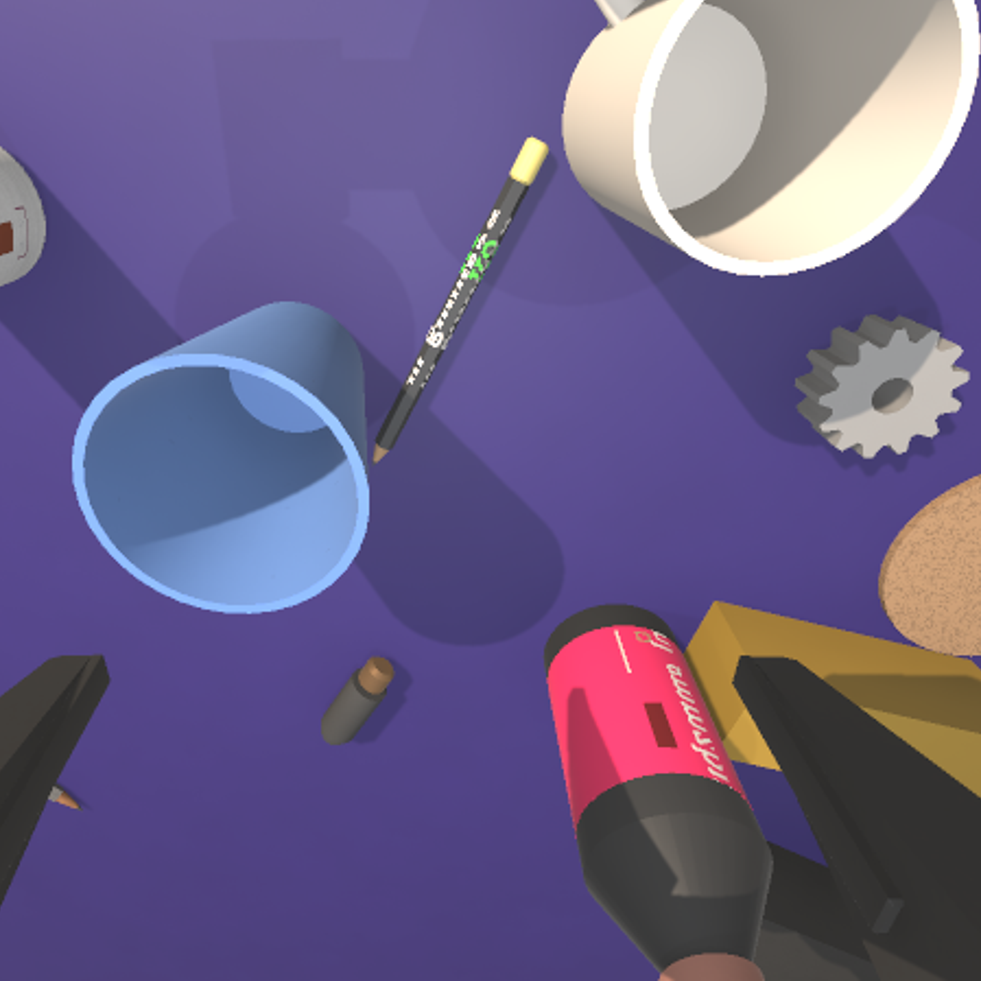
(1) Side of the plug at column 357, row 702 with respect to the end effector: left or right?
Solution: left
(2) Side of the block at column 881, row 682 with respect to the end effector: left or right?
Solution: right
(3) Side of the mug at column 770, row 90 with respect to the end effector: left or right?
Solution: right
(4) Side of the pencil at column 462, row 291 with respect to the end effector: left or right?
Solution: right
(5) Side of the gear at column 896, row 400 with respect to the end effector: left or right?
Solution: right
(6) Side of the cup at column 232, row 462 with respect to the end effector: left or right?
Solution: left
